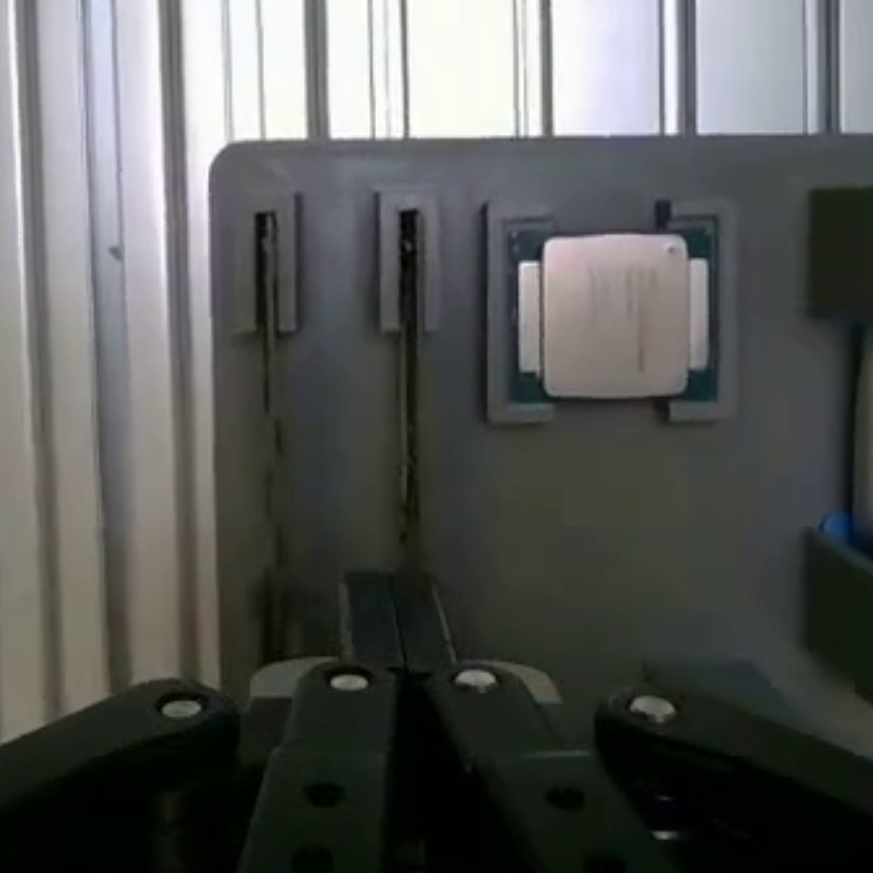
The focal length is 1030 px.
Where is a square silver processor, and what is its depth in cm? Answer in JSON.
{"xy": [616, 316], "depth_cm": 26.3}
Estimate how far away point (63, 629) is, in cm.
29.4
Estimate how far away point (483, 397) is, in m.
0.28
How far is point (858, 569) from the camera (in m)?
0.25
